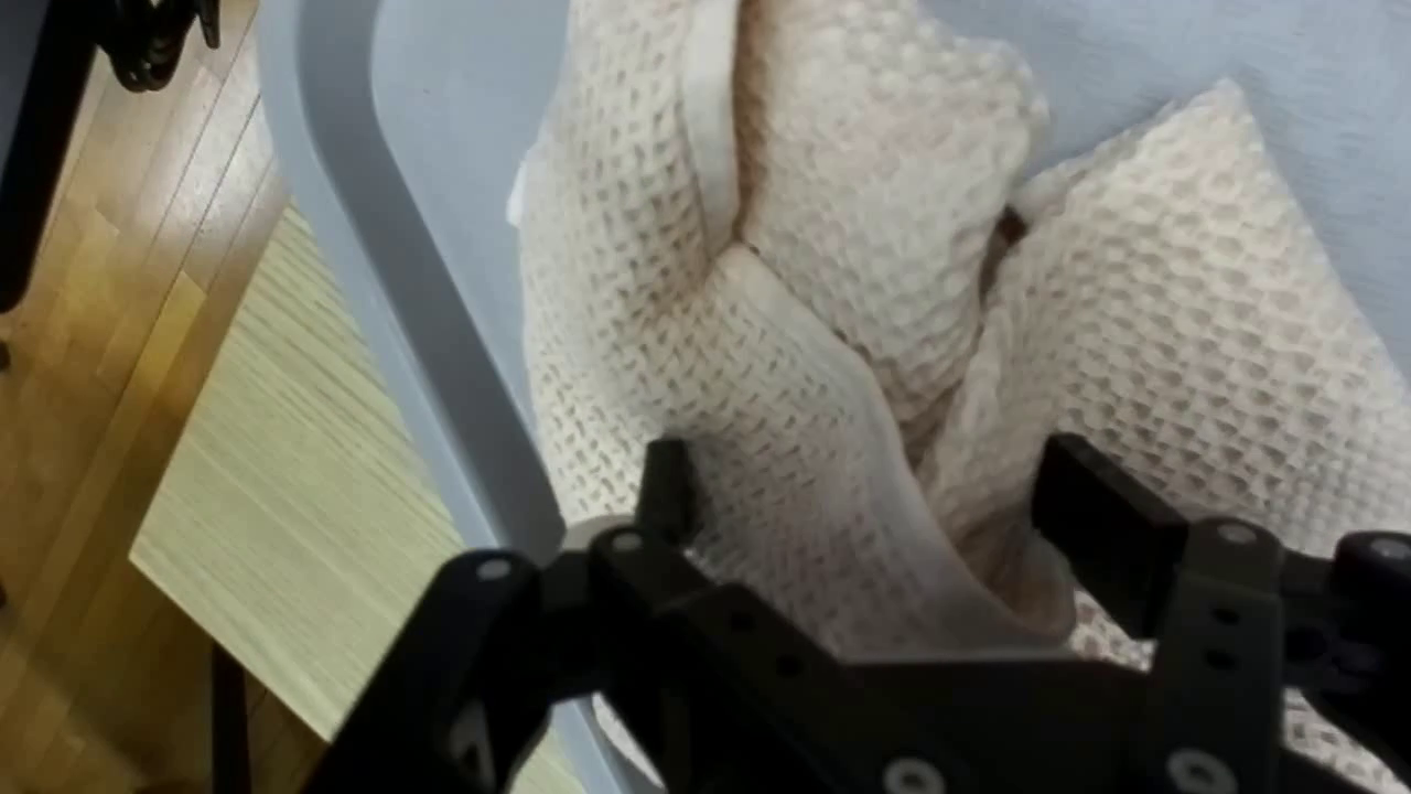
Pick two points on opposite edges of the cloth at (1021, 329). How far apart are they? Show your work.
Real size ≈ 14.9 cm
Edge pixels: (526, 329), (1368, 329)
Apparent size = 1368 - 526 = 842 px
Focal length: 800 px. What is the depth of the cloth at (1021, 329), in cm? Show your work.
Distance from the camera = focal length × real size / apparent size = 800 × 14.9 / 842 = 14.2 cm
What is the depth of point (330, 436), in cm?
22.4
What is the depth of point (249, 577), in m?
0.244
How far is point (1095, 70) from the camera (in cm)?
15.0
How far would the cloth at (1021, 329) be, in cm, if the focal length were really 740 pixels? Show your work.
Distance from the camera = focal length × real size / apparent size = 740 × 14.9 / 842 = 13.1 cm
